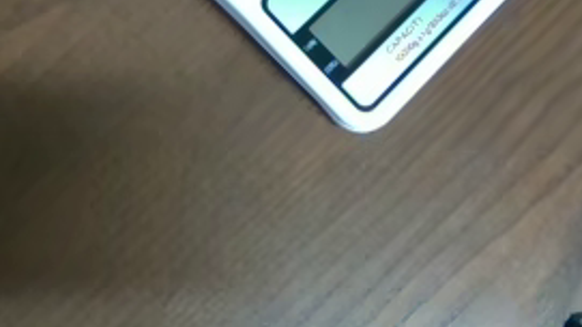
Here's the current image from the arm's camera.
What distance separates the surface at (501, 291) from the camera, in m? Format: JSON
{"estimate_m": 0.257}

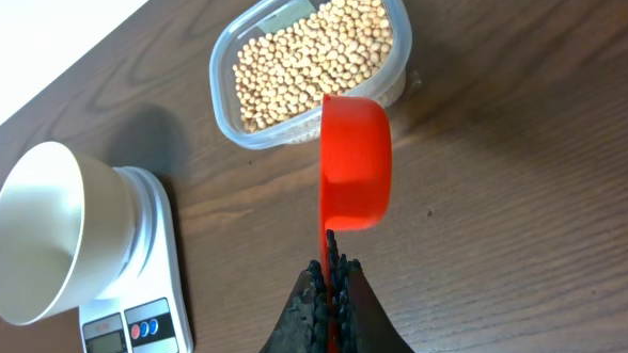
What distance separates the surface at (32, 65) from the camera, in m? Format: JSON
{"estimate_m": 0.533}

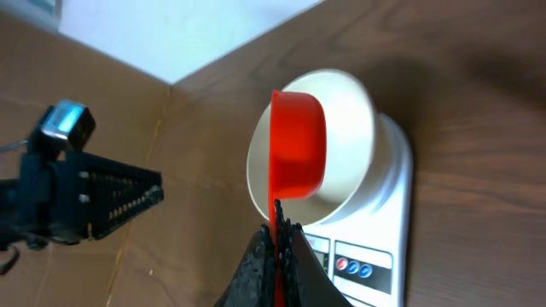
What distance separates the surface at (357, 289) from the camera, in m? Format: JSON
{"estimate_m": 0.288}

